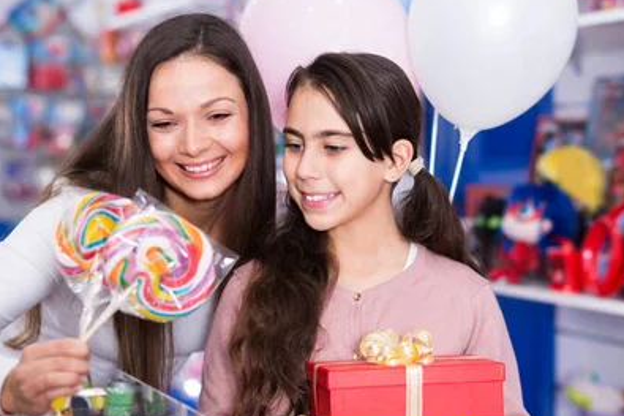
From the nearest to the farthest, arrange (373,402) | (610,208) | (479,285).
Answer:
(373,402)
(479,285)
(610,208)

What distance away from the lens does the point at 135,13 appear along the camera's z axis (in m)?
6.11

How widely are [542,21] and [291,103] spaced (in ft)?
1.82

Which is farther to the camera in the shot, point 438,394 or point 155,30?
point 155,30

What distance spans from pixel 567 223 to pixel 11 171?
4016 millimetres

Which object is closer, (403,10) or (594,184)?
(403,10)

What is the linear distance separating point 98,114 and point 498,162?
3348 mm

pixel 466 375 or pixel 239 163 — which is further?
pixel 239 163

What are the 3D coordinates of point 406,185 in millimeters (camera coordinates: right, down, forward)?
(194, -45, 2387)

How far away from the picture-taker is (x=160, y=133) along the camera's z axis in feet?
7.29

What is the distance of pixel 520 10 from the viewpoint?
88.6 inches

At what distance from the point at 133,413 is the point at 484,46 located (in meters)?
0.99

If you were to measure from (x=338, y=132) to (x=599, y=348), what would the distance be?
2.08 metres

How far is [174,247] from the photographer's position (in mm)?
1768

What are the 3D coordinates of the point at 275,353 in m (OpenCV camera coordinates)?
(-0.06, 0.25, 2.02)

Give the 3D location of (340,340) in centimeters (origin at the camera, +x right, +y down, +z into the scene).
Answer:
(5, 24, 209)

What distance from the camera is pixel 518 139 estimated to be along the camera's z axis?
404cm

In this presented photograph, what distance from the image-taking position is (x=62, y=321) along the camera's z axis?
7.71 ft

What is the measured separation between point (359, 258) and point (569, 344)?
1959mm

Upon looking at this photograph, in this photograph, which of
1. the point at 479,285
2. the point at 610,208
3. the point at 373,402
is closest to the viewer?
the point at 373,402

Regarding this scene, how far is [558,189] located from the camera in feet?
11.7

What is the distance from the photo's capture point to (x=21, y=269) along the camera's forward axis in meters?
2.00

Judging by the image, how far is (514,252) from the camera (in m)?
3.68
